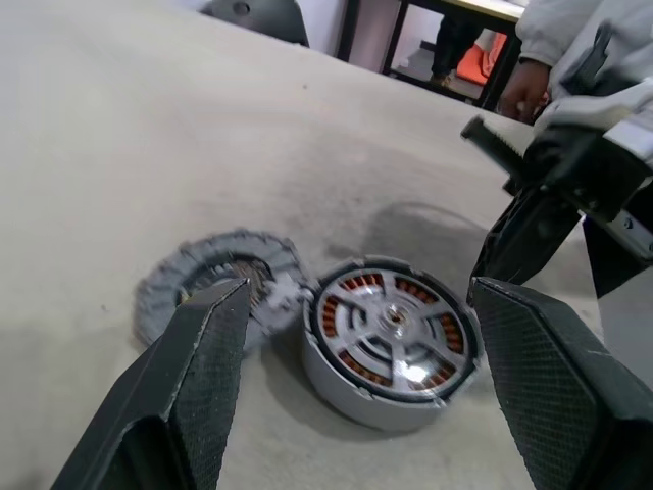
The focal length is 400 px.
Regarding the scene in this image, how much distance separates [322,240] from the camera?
0.256m

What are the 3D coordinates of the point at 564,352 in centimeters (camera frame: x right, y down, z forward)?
(4.0, 1.8, 6.6)

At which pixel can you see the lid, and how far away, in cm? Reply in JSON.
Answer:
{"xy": [189, 263], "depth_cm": 19.8}

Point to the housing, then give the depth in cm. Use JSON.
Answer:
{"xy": [393, 342], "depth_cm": 17.4}

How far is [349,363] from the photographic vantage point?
16.4 cm

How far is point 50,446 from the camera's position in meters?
0.143

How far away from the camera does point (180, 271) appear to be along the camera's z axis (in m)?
0.195

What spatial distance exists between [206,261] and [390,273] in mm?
92

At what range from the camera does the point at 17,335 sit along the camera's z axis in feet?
0.569

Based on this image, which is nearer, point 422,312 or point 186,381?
point 186,381

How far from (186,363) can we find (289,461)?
10.6cm

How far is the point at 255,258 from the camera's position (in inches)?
7.97

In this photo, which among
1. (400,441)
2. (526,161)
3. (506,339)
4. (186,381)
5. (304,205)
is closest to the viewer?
(186,381)

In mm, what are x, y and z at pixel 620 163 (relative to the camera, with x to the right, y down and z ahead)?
(134, -36, 182)

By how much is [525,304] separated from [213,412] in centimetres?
6.4

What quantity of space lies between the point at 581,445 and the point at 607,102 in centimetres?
19.0

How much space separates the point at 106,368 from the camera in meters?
0.168

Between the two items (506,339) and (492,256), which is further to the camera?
(492,256)

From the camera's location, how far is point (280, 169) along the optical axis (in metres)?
0.311
